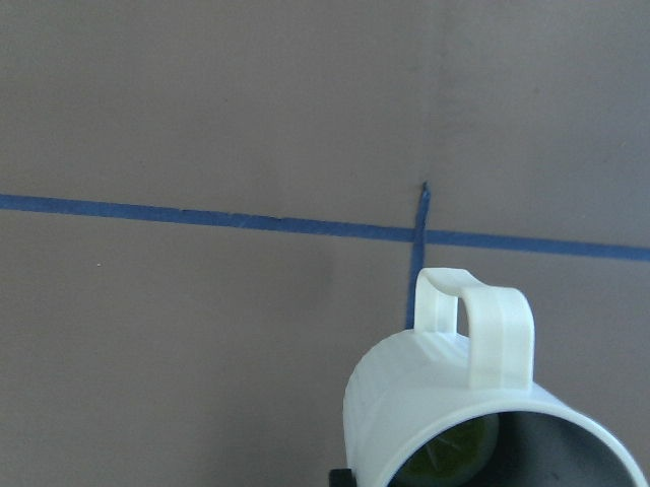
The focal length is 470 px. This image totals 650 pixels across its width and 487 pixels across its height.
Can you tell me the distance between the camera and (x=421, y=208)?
309 millimetres

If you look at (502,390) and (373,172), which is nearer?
(502,390)

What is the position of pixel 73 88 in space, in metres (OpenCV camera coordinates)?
(-0.154, -0.097, 0.288)

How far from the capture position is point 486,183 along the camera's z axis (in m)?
0.312

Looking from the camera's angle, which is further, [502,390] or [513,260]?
[513,260]

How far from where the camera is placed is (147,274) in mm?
294

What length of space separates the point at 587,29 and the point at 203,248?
11.55 inches

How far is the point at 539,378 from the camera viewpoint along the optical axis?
0.316m

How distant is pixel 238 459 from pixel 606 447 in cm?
21.6

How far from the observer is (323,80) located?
0.991 feet

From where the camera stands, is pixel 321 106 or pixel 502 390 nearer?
pixel 502 390

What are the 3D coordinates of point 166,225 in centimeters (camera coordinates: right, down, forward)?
(-9.9, -1.3, 29.4)

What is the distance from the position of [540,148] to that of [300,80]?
16.5cm

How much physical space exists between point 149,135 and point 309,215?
11.0cm

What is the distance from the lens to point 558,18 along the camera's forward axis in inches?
12.40

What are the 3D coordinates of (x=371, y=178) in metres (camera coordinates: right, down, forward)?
(0.030, -0.044, 0.305)

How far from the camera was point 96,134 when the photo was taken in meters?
0.290

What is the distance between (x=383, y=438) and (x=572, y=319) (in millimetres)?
229

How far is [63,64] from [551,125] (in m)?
0.314

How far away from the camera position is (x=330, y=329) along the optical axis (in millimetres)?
304

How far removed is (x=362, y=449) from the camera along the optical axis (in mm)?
154
